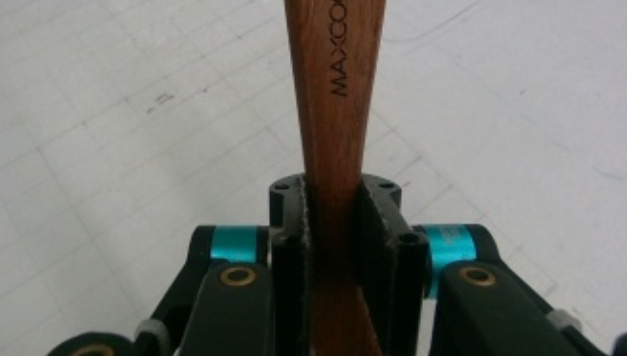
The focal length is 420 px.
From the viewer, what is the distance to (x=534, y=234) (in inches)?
7.31

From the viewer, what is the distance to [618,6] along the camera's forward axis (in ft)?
0.857

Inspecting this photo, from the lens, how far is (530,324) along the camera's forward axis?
58 millimetres

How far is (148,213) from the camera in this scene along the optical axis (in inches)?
7.05

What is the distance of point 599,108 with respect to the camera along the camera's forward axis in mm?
223

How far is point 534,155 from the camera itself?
20.5cm

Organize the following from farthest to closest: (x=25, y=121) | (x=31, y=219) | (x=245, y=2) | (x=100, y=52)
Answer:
(x=245, y=2) > (x=100, y=52) > (x=25, y=121) > (x=31, y=219)

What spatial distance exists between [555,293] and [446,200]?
5.7 cm

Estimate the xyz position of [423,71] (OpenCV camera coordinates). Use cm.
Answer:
(5.8, -5.6, 22.7)

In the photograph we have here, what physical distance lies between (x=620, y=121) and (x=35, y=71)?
30.3cm

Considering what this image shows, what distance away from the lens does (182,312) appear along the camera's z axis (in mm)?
70

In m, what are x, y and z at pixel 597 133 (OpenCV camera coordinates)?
(0.140, -0.022, 0.214)

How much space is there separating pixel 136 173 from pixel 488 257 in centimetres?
15.9

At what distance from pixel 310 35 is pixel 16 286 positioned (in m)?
0.162

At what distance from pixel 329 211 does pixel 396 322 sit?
0.089 feet

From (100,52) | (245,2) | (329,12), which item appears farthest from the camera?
(245,2)

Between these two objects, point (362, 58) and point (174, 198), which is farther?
point (174, 198)

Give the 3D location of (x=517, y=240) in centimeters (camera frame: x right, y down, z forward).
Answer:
(8.8, 2.7, 18.4)

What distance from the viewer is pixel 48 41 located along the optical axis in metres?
0.223

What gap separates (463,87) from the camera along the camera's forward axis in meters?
0.224

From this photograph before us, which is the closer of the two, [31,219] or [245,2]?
[31,219]

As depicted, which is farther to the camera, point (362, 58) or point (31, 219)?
point (31, 219)

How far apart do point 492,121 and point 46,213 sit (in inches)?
8.46
